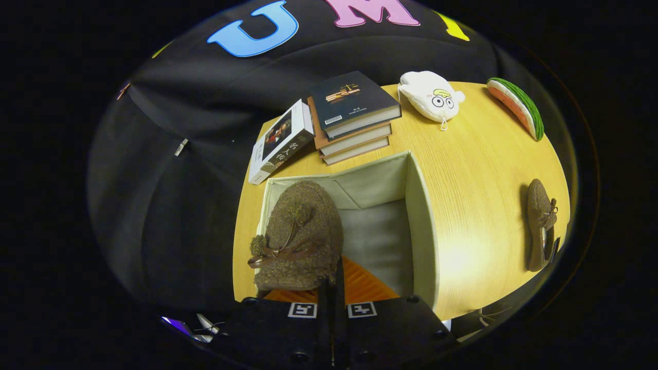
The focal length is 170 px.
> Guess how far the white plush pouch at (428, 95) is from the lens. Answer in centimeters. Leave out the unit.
29.6
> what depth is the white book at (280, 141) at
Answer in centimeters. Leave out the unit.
41.0
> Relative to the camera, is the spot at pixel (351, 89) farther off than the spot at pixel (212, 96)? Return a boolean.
False
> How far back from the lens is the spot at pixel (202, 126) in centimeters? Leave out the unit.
59.3
